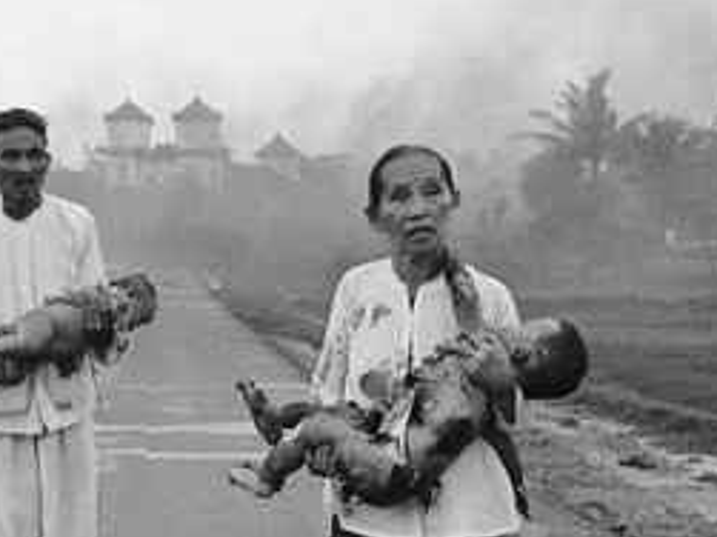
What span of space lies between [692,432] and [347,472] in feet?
29.3

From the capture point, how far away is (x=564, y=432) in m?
12.2

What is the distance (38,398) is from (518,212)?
118ft

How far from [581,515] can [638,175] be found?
33015 mm

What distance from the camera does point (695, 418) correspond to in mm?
12595

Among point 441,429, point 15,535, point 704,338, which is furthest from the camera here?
point 704,338

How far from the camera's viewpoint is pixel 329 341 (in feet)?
12.6

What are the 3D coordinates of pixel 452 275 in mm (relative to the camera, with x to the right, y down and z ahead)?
(224, 17, 3701)

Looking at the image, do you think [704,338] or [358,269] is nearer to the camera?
[358,269]

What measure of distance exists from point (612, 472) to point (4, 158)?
6.17 m

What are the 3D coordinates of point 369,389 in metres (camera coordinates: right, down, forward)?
(0.03, 0.29, 3.71)

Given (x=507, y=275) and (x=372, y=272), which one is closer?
(x=372, y=272)

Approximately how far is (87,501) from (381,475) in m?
1.60

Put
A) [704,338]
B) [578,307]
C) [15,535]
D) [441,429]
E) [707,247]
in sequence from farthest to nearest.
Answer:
1. [707,247]
2. [578,307]
3. [704,338]
4. [15,535]
5. [441,429]

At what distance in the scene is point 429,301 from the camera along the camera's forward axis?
371 centimetres

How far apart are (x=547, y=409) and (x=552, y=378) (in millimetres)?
10267

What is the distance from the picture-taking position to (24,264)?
4736 mm

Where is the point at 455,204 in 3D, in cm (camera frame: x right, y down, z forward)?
(23, -15, 371)

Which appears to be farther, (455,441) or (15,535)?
(15,535)

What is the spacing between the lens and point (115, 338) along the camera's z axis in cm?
475

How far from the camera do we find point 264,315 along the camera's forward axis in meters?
25.7

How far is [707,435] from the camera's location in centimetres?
1180

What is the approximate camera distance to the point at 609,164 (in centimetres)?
4042
